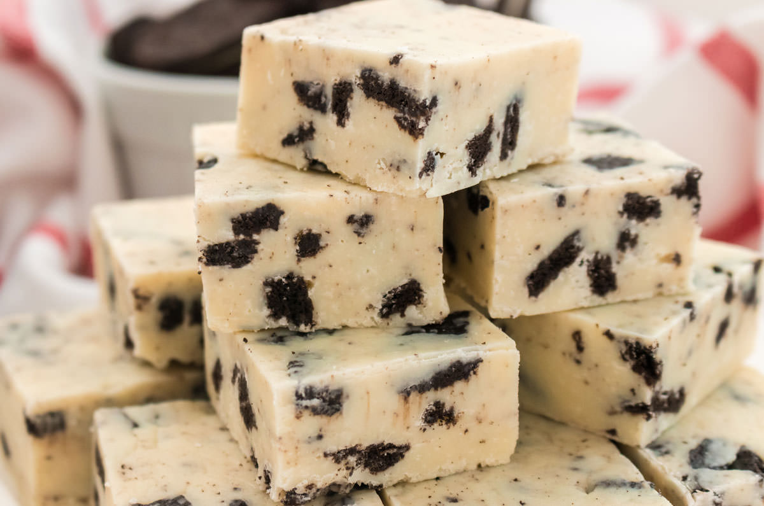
The physical length of the crushed oreo cookie piece @ (370, 456) comes to roughly 1.1 centimeters.
